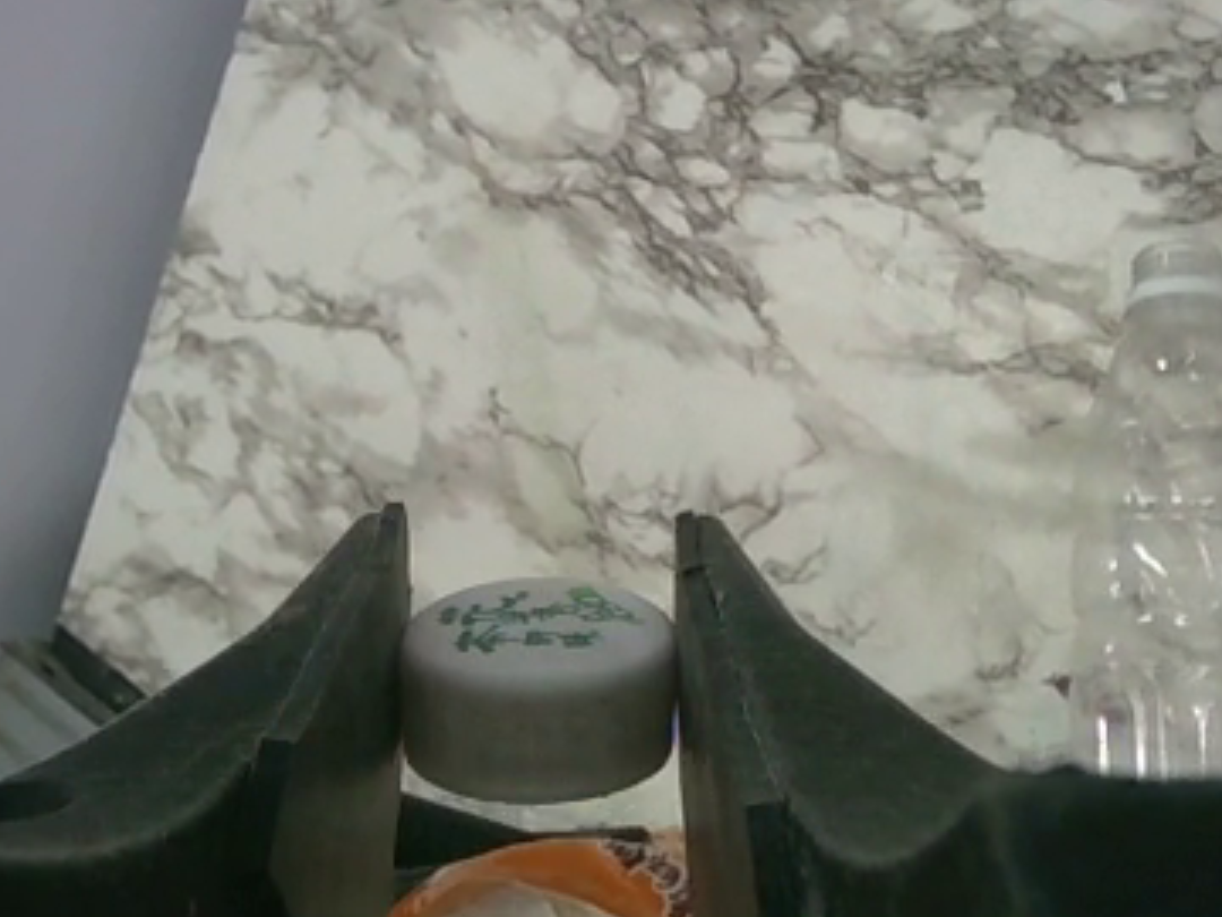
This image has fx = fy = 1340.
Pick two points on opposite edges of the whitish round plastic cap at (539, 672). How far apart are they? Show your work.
Physical size ≈ 2.3 cm
Edges: (539, 579), (539, 803)
Size in pixels = 803 − 579 = 224 px
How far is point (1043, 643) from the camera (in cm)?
43.6
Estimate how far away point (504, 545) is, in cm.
57.0
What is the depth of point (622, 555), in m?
0.535
